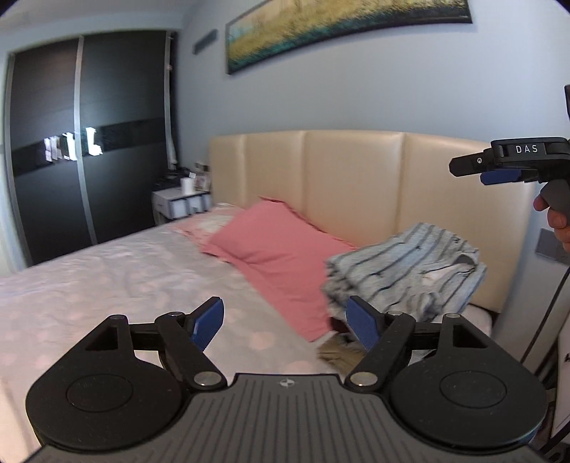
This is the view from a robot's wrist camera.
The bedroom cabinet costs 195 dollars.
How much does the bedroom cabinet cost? The bedroom cabinet costs 195 dollars.
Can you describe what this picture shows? Black gripper parts are in front of a bed with a pale padded headboard, a pink cloth and a bundle of grey patterned fabric, while a hand holds a black device at the right edge.
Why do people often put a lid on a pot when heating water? A lid traps heat, so the water boils faster.
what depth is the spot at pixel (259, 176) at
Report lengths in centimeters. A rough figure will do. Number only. 138
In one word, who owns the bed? Unknown
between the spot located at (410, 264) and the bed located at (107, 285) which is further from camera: bed
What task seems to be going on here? Tidying or making a bed
